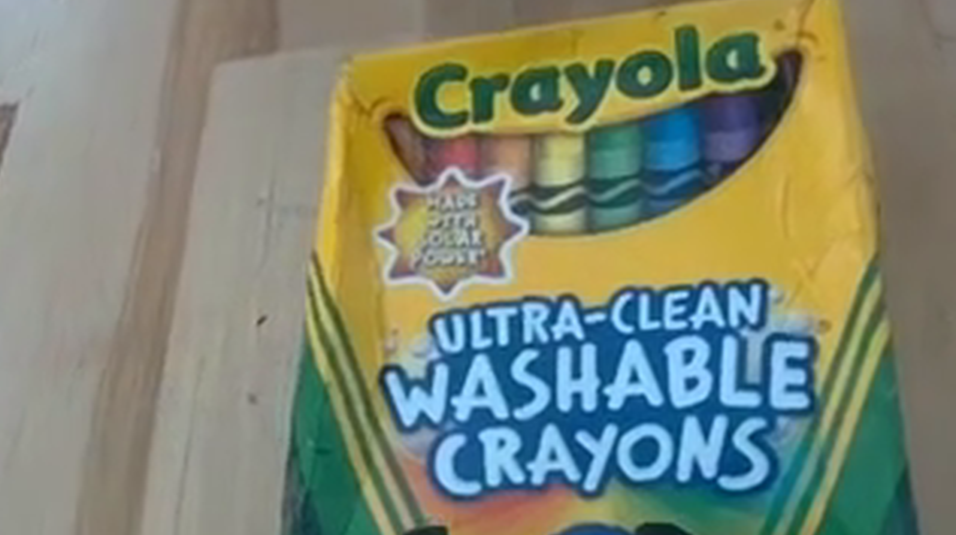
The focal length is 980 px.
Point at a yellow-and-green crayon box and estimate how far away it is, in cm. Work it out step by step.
Pixel: (603, 349)
Edges: (291, 437), (891, 357)
Apparent span = sqrt((891 - 291)^2 + (437 - 357)^2) = 605 px
Actual span: about 7.3 cm
Distance = focal length * actual span / apparent span = 980 * 7.3 / 605 = 11.8 cm
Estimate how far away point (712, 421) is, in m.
0.12
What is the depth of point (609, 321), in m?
0.12
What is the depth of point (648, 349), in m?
0.12
